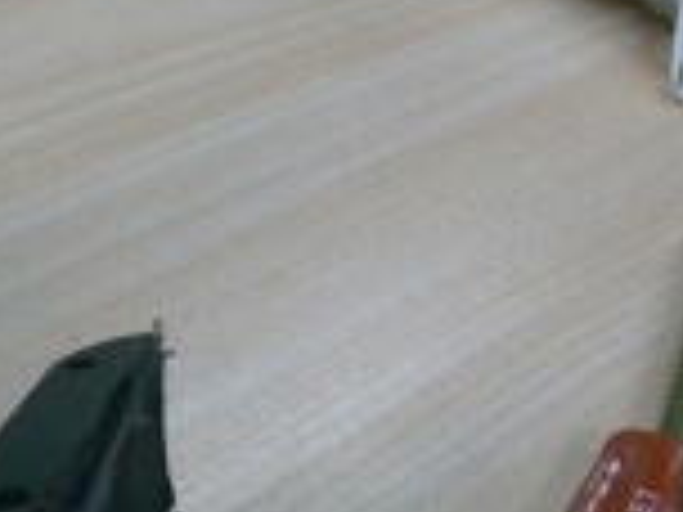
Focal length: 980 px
Input: What depth would a depth sensor at the camera report for the surface at (235,460)? I need it in mm. Digits only.
Output: 129
Input: Depth estimate for the surface at (447,231), please. I need it in mm. Digits only.
Output: 162
Input: Camera distance of the surface at (168,159)? I need it in mm. Digits only.
Output: 160
Input: 170 mm: is the surface at (617,469) farther than that from the camera? (Y/N)
Output: N
Input: What depth would a depth sensor at the camera report for the surface at (172,6)? I need it in mm. Digits only.
Output: 183
Input: What is the distance between the camera and the surface at (370,505)? I need it in mm. Digits only.
Output: 129
Input: Tell me how far into the scene the surface at (357,258) sits, measured from the camera. I need it in mm. Digits only.
Output: 155
